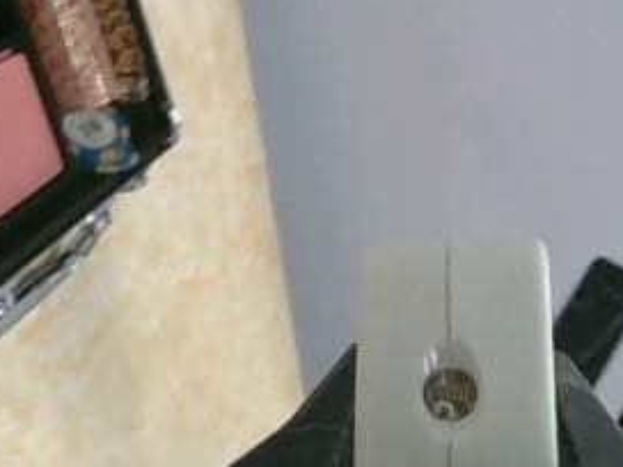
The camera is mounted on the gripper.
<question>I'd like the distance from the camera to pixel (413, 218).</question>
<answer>approx. 86.2 cm</answer>
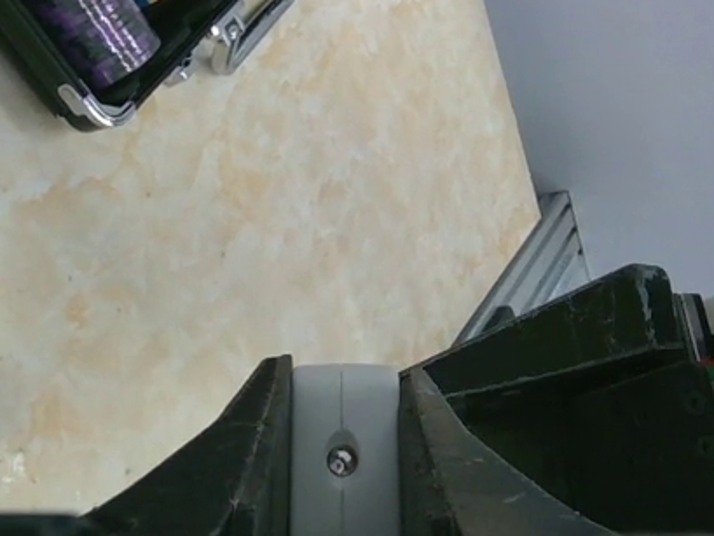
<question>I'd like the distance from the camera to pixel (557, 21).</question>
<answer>approx. 75.8 cm</answer>
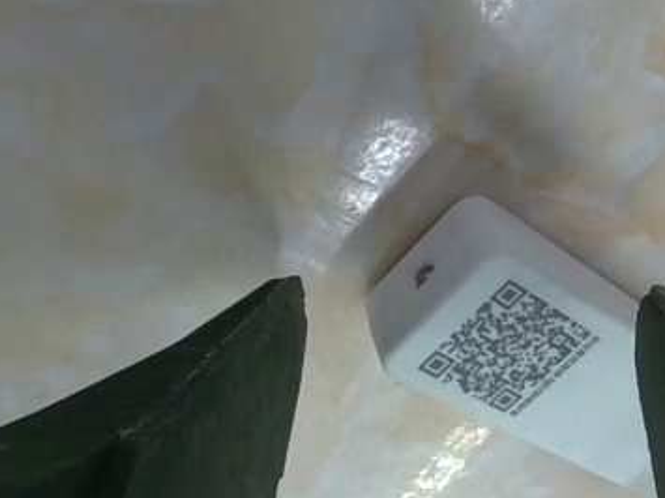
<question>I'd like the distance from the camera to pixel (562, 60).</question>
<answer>approx. 14.3 cm</answer>
